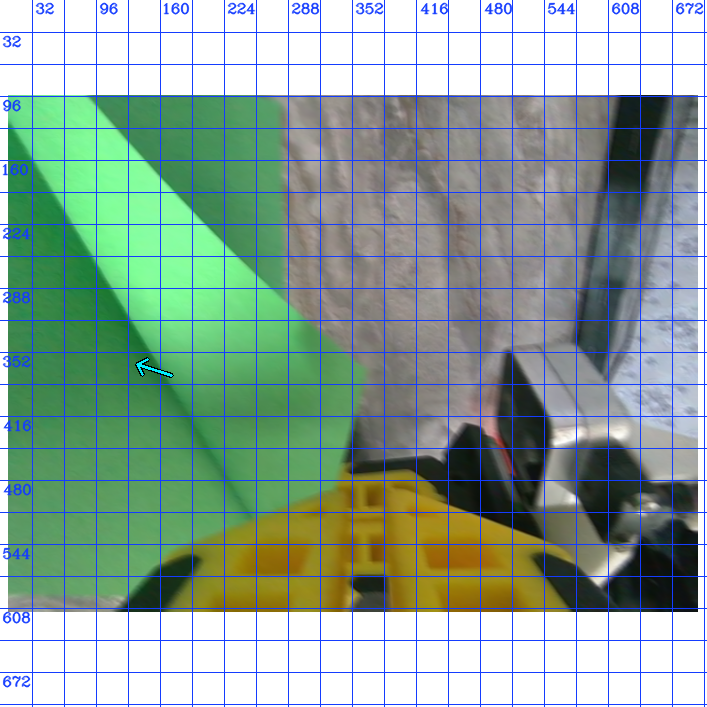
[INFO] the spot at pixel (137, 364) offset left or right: 5.9cm to the left
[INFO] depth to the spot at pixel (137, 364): 10.9cm
